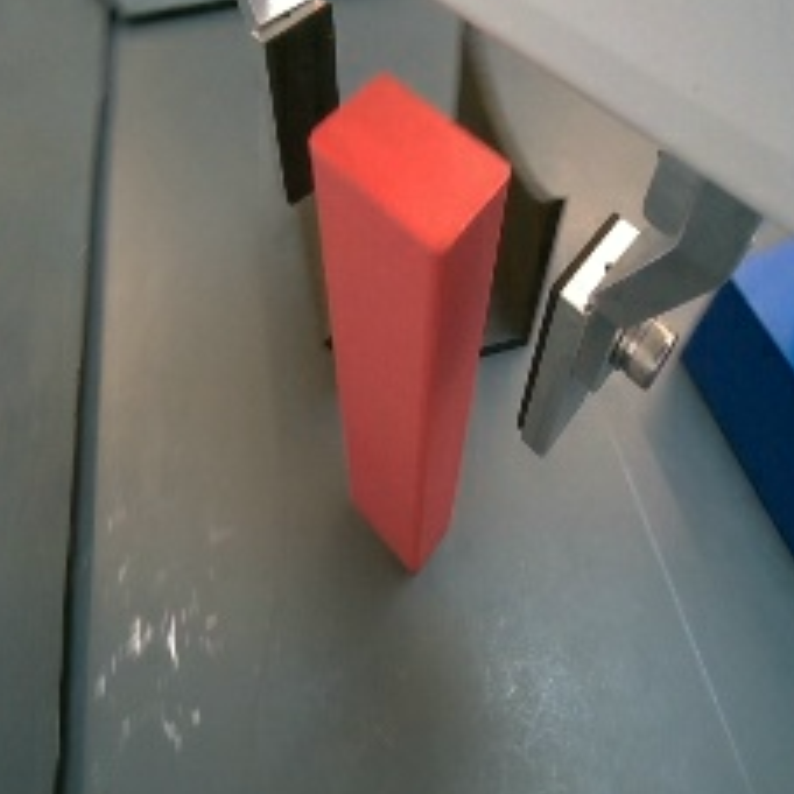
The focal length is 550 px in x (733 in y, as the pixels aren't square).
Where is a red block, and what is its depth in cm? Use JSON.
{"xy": [410, 204], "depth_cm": 11.2}
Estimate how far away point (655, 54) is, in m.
0.063
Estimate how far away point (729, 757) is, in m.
0.204
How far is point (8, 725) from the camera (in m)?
0.192
